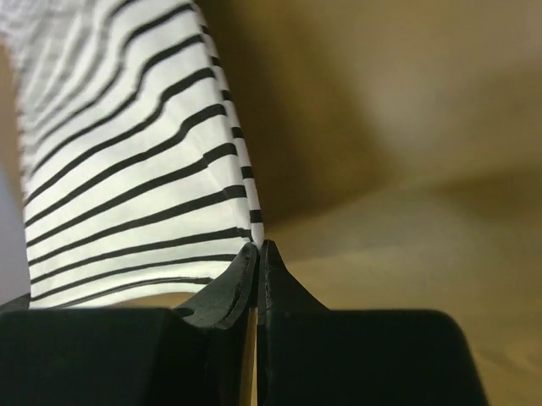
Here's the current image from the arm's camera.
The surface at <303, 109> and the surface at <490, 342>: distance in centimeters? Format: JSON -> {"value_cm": 16.7}
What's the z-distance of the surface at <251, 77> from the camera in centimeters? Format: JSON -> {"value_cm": 22.4}
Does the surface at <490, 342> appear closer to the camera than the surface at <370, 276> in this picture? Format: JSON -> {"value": true}
